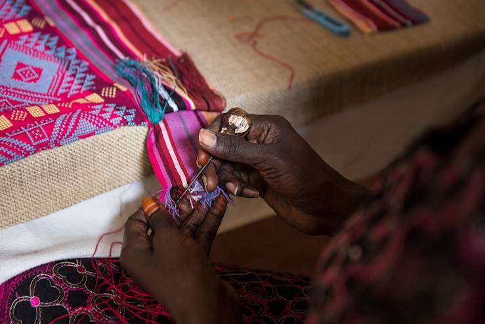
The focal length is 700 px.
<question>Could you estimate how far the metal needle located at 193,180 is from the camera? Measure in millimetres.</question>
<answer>723</answer>
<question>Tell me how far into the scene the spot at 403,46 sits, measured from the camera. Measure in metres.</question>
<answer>0.961</answer>
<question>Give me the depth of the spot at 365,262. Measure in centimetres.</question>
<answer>49.5</answer>
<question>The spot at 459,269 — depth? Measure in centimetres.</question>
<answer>45.5</answer>
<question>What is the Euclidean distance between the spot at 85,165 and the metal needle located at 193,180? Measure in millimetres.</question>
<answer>127</answer>
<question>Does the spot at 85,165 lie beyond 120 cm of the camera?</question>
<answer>Nope</answer>
